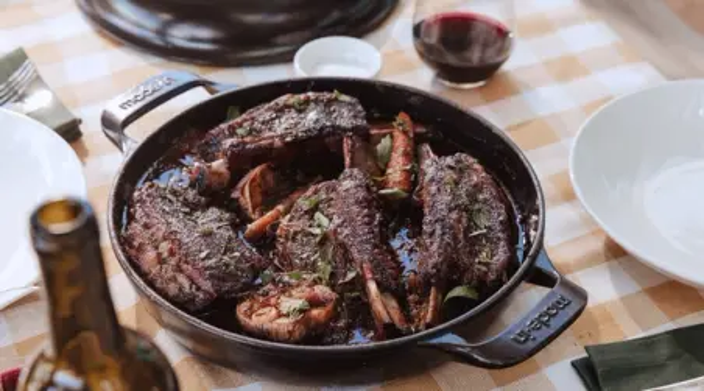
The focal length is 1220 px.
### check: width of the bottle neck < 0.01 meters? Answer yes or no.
No

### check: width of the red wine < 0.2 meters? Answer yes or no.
Yes

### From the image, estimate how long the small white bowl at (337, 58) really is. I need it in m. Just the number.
0.081

